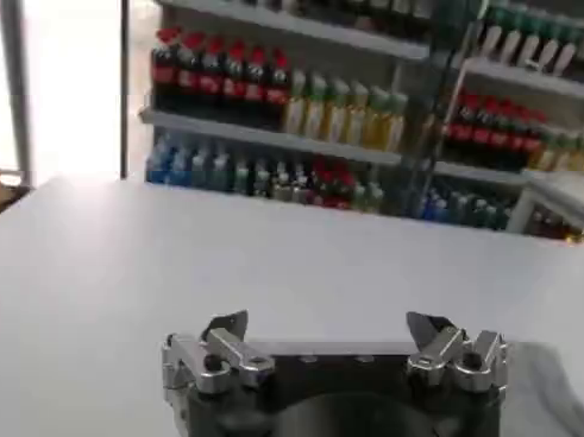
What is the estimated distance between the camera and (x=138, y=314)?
0.340 m

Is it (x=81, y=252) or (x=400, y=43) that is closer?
(x=81, y=252)

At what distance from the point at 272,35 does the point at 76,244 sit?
1.291 m

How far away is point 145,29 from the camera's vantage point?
4.085ft

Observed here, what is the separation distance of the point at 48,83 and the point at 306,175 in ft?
4.117

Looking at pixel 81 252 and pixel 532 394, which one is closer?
pixel 532 394

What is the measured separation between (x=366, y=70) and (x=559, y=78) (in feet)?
2.302

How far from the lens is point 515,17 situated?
4.210 feet

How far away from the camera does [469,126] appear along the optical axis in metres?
1.389

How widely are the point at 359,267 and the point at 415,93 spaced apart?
1045 millimetres

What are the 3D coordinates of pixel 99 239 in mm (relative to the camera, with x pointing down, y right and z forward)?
(23, -210, 435)

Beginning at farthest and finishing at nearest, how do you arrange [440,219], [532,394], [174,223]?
[440,219]
[174,223]
[532,394]

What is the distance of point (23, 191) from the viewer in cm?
194.0

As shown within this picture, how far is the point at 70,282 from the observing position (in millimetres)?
361

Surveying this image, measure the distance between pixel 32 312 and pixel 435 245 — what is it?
19.78 inches

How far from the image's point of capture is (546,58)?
1.339 meters

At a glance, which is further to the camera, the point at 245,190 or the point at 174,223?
the point at 245,190

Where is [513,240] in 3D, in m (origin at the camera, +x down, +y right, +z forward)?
(0.038, 0.384, 0.663)

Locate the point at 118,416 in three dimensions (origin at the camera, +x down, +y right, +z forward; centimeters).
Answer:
(12.6, -11.1, 25.1)

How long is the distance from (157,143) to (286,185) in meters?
0.543

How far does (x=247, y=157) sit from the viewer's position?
1.509 m

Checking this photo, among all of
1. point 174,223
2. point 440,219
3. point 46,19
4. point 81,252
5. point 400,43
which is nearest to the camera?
point 81,252

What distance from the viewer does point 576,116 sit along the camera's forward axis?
1.762 m
